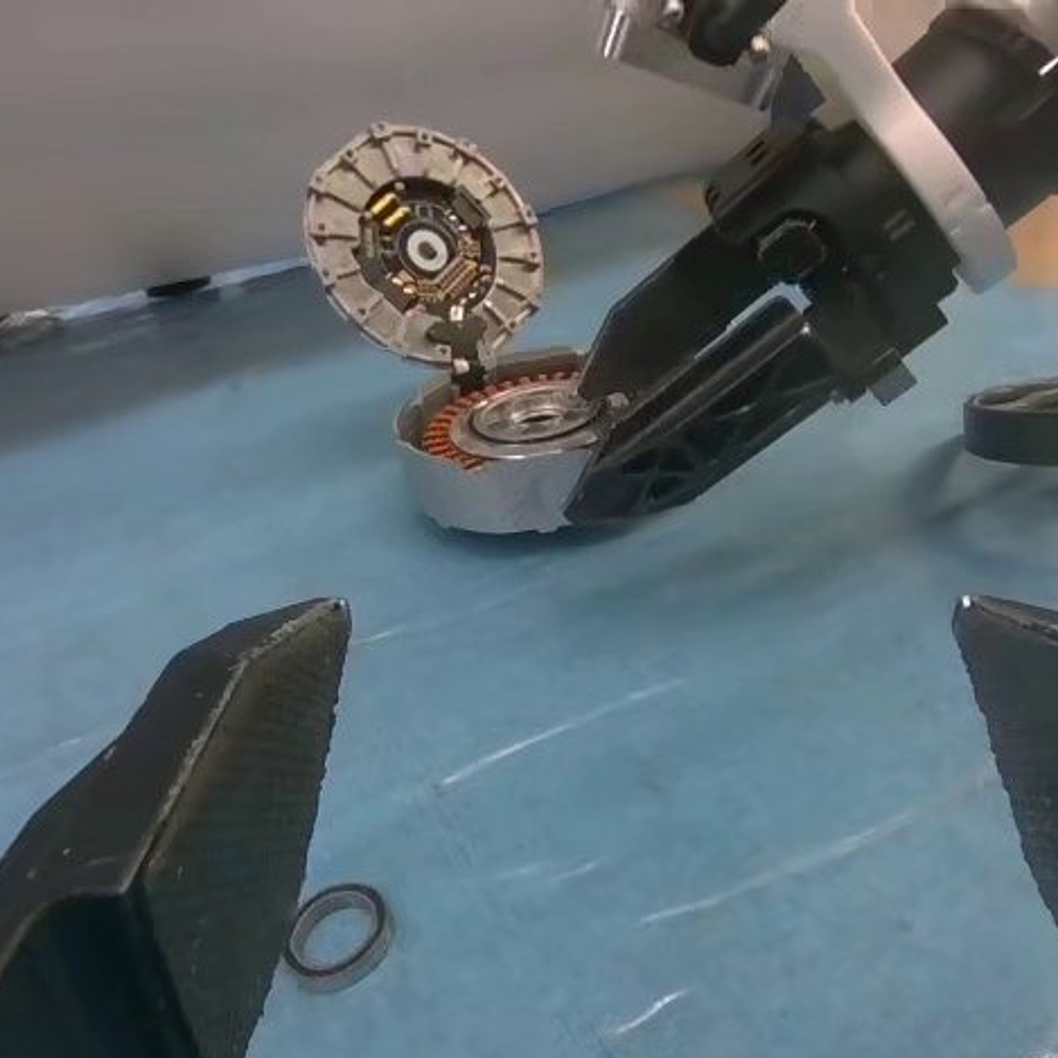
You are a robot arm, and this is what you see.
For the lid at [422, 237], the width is 8.8 cm.
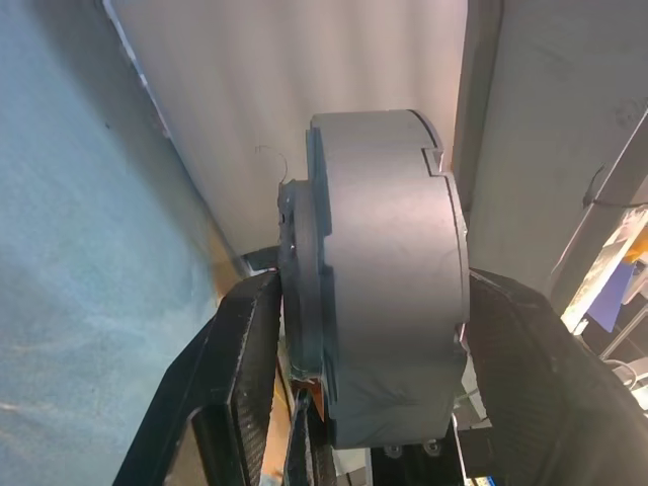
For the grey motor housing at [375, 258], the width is 4.3 cm.
